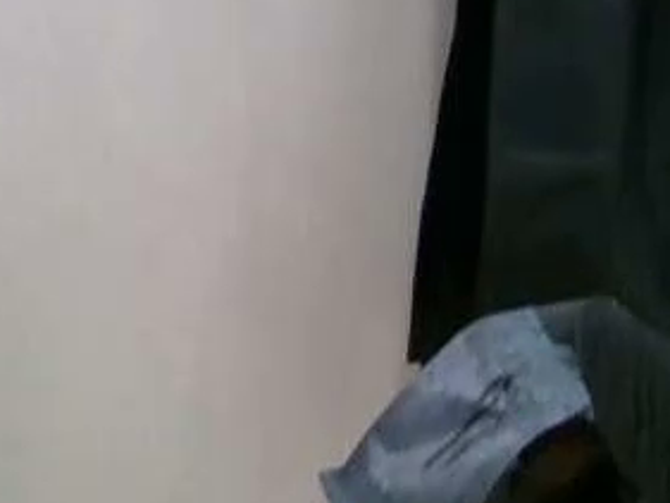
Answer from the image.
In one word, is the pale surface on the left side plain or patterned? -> Plain
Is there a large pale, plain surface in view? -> Yes, there is.
How far is the spot at pixel (420, 337) from where the picture was taken, in mm? Just the number. -> 509
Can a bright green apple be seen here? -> No, there isn't one.
Check whether the distance from the camera to the spot seen at (475, 435) is below 200 mm. (Y/N) -> N
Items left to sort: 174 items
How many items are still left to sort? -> There are 174 items left to sort.
How far is the spot at pixel (551, 79) from me, looking through this camera, in mm? Just the number. -> 461
